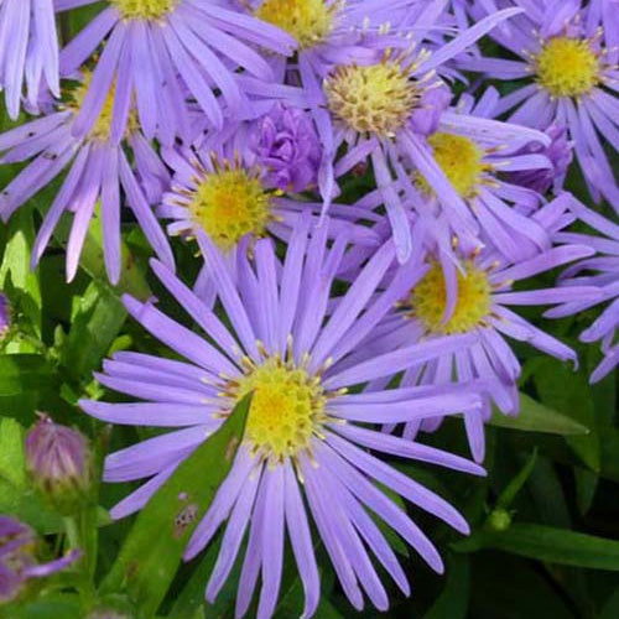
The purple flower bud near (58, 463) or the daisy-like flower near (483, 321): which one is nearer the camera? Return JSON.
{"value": "purple flower bud"}

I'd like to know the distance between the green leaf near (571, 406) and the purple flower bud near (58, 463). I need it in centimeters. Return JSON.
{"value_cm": 7.3}

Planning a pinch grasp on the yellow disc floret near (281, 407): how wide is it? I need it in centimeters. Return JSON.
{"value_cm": 1.1}

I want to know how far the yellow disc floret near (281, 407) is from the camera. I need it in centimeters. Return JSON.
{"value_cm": 19.5}

